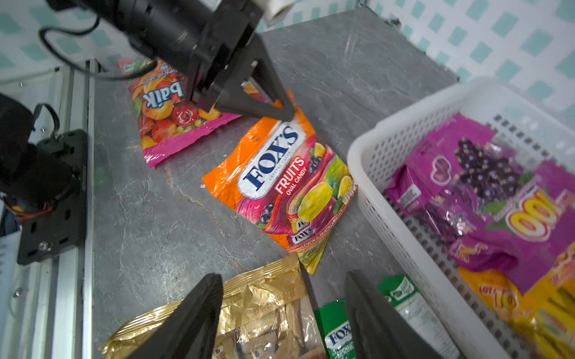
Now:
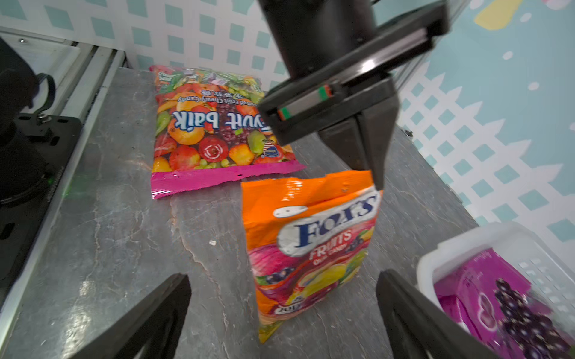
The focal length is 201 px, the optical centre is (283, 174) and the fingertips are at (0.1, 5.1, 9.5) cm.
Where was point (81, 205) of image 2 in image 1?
[105, 187]
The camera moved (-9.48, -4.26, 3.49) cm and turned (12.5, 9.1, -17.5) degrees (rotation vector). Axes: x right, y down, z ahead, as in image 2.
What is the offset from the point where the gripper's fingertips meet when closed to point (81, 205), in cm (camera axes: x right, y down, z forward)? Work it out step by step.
Same point in image 1: (105, 187)
Lens distortion: small
With the camera's turn undone = (105, 187) rotated by (-12.5, -9.1, 17.5) degrees = (35, 167)
Shift in x = 35 - 81 = -46 px
Pixels from centre = 35 - 283 = -248 px
Depth = (focal length * move right - pixels from centre * move ahead) / shift = (201 * (-9.48) - (-248) * 3.49) / (-46) = (-1905.48 - (-865.52)) / (-46) = -1039.96 / (-46) = 22.6 cm
Right of the camera ~ -22.7 cm
Down from the camera ~ 3.3 cm
From the fingertips = (right, down, depth) - fingertips = (-22.7, 3.3, 22.6) - (0.1, 5.1, 9.5) = (-22.8, -1.8, 13.1) cm
Is that point where the fingertips would close? no
